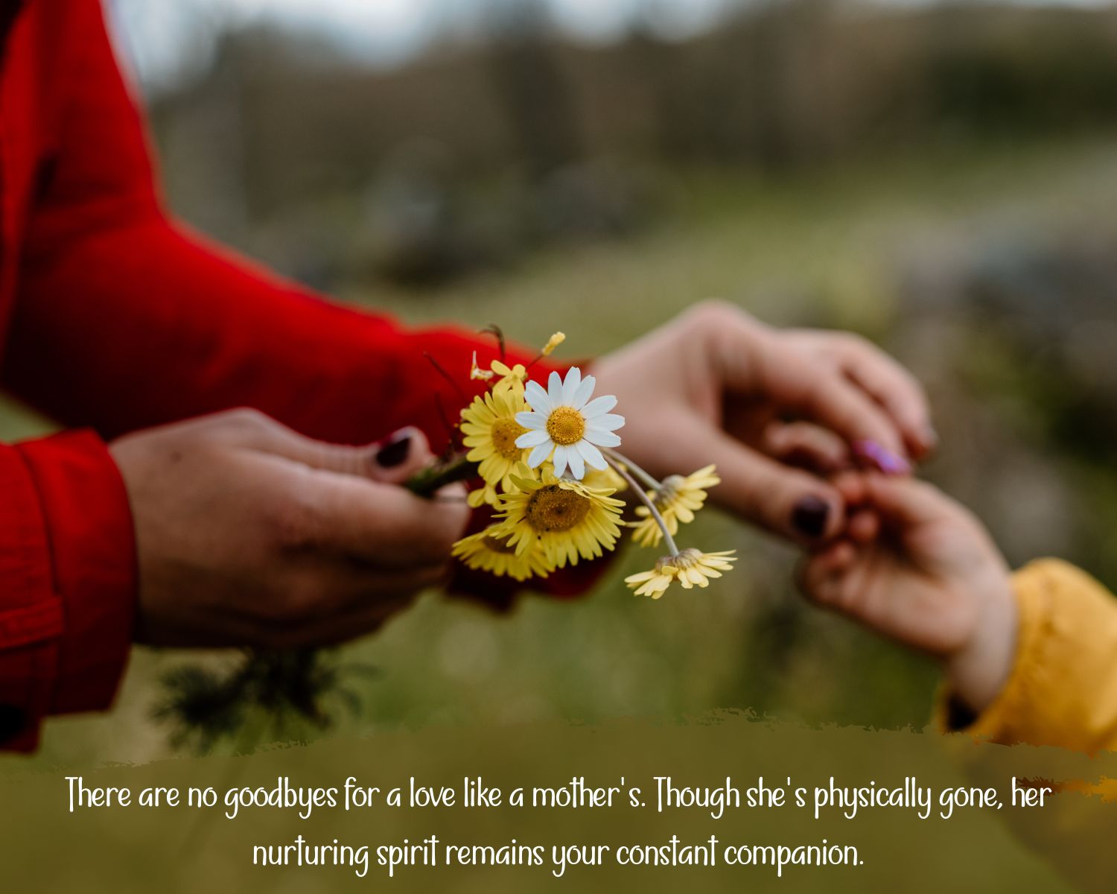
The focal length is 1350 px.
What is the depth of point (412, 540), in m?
0.562
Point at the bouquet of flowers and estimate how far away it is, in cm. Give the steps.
Location: (522, 536)
Edge pixels: (173, 733), (714, 469)
Size in the image = √((714 − 173)² + (733 − 469)²) = 602 px
True size ≈ 20.1 cm
Depth = focal length × true size / size in the image = 1350 × 20.1 / 602 = 45.1 cm
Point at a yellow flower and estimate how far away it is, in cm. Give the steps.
Location: (558, 518)
Edge pixels: (497, 506), (619, 529)
Size in the image = √((619 − 497)² + (529 − 506)²) = 124 px
True size ≈ 4.1 cm
Depth = focal length × true size / size in the image = 1350 × 4.1 / 124 = 44.6 cm
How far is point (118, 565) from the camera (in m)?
0.571
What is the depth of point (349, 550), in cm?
57.3
